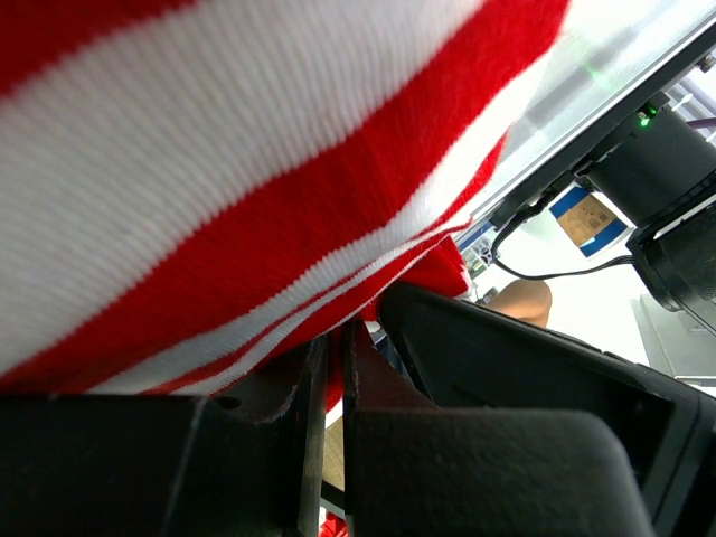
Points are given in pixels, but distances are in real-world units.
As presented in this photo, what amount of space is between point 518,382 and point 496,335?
1.4 cm

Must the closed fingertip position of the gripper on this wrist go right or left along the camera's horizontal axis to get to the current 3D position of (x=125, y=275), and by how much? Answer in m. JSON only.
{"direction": "left", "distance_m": 0.022}

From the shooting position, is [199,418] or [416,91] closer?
[199,418]

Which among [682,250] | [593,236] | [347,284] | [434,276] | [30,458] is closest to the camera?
[30,458]

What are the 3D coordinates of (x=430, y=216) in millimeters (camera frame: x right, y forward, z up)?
(14, 83, 10)

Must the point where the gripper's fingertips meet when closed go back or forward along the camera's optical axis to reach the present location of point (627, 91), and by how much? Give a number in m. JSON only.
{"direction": "forward", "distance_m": 0.097}

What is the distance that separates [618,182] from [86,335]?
1.058 feet

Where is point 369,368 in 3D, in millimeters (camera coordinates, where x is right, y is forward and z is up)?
(3, 96, -21)

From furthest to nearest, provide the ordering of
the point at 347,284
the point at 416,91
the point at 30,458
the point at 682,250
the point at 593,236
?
1. the point at 593,236
2. the point at 682,250
3. the point at 347,284
4. the point at 416,91
5. the point at 30,458

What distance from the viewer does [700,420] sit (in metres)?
0.100

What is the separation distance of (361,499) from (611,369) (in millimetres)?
103

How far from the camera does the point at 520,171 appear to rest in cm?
24.0

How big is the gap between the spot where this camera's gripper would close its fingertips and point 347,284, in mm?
59

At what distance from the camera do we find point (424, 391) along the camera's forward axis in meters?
0.130

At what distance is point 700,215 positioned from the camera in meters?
0.263

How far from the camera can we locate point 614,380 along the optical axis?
11.4 cm

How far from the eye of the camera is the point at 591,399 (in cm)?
11.6

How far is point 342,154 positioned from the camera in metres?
0.061

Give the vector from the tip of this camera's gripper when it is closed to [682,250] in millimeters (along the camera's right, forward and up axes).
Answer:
(208, 118, 31)

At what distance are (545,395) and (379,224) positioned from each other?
7.8 cm

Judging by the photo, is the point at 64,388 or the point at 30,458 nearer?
the point at 30,458

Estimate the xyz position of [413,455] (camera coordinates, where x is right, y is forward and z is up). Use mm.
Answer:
(4, 32, -14)

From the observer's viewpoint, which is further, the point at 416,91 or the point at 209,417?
the point at 416,91

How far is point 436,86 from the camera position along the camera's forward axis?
0.202ft

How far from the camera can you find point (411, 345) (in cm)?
13.1
